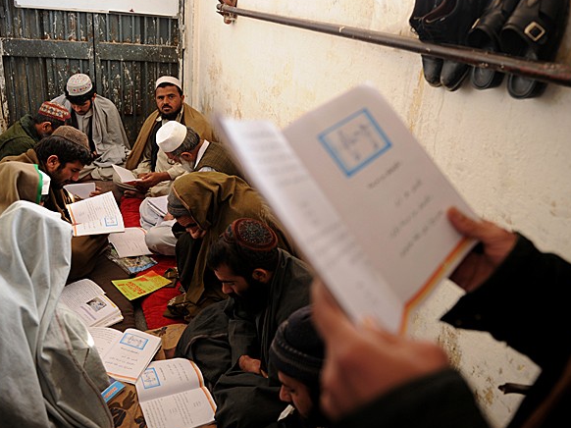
Input: Width of the black knit cap at pixel <298, 347> greater than 0.28 feet? Yes or no?
Output: Yes
Input: Width of the man wearing white cap at pixel <187, 157> greater than 0.8 feet? Yes or no?
Output: Yes
Input: Distance from camera: which is greater, the man holding book at pixel <245, 324> or the man wearing white cap at pixel <187, 157>?
Output: The man wearing white cap
Input: How far does the camera sit from the black knit cap at pixel <298, 347>?
Output: 6.0 feet
